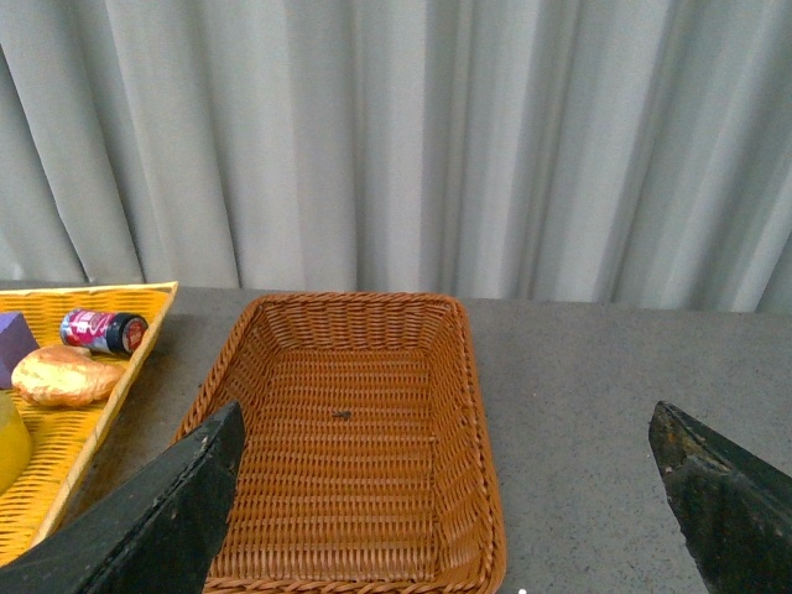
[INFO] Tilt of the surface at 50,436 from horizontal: 3 deg
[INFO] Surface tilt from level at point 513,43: 87 deg
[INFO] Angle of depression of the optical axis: 29 deg
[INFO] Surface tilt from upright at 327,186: 2 deg
